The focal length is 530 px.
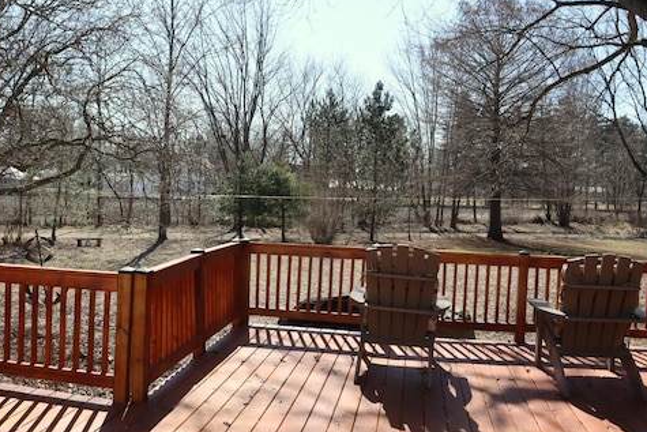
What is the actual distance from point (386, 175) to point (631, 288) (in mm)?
13554

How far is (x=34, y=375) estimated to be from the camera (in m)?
3.14

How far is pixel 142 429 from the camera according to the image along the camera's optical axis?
2.70 metres

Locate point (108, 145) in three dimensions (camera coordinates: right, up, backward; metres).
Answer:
(-3.17, 1.04, -7.69)

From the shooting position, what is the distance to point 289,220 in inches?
603

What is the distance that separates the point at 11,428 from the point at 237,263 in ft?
7.65

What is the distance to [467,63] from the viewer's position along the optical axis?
42.7 ft

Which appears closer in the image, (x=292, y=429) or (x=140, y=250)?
(x=292, y=429)

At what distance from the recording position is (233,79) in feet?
71.6

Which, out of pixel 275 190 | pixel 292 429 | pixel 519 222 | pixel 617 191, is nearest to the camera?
pixel 292 429

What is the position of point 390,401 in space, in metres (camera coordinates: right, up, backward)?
(0.41, -1.13, -3.25)

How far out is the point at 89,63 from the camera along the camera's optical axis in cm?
728

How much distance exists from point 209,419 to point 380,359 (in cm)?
165

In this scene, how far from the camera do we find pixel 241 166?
16.3m

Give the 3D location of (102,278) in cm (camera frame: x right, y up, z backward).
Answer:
(-126, -36, -298)

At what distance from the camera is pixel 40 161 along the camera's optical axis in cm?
731

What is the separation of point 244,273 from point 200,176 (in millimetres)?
13868

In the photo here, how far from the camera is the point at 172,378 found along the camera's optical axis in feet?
11.3

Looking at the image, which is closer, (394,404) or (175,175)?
(394,404)

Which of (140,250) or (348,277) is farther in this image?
(140,250)

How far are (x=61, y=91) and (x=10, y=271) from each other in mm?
4658

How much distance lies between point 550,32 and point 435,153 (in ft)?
44.8

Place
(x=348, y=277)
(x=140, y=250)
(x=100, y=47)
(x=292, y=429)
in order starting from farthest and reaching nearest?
1. (x=140, y=250)
2. (x=348, y=277)
3. (x=100, y=47)
4. (x=292, y=429)
